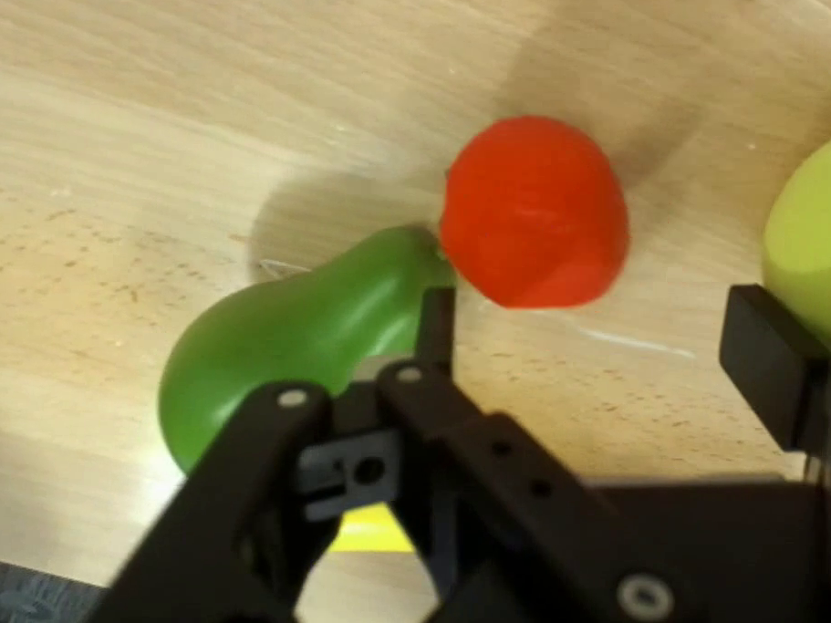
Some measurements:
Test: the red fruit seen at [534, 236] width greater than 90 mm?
No.
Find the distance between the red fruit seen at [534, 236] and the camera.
Estimated at 15.0 cm.
